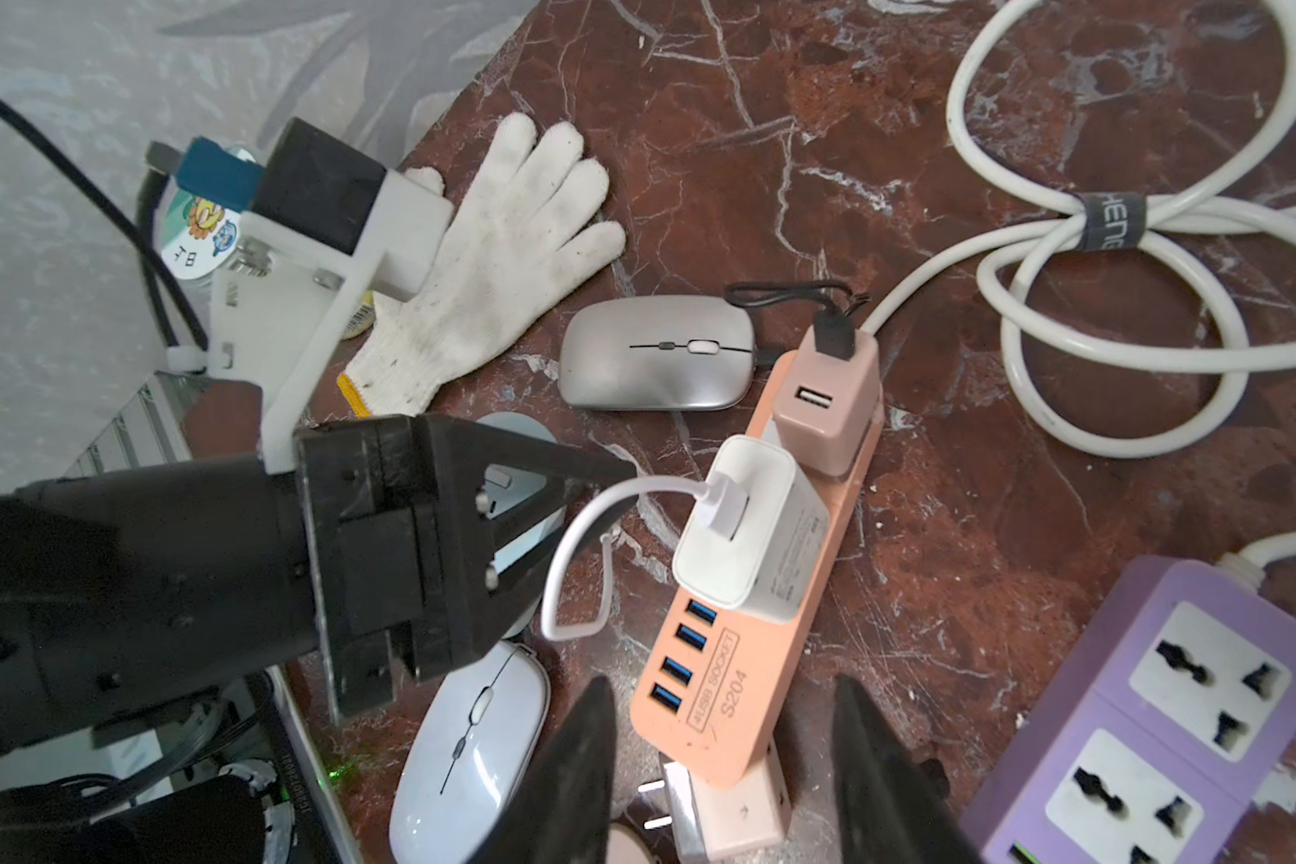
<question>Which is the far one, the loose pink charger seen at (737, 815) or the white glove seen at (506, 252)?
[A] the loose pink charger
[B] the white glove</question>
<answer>[B]</answer>
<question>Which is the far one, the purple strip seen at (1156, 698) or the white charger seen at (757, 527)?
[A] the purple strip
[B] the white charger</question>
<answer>[A]</answer>
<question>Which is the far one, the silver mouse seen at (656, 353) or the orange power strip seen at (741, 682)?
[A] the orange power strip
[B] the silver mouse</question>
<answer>[B]</answer>
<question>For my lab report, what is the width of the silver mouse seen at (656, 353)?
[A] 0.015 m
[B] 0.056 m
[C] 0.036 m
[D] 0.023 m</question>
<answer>[B]</answer>
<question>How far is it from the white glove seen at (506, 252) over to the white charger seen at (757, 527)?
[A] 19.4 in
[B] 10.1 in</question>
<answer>[B]</answer>
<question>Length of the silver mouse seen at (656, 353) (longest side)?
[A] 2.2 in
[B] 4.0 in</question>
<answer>[B]</answer>
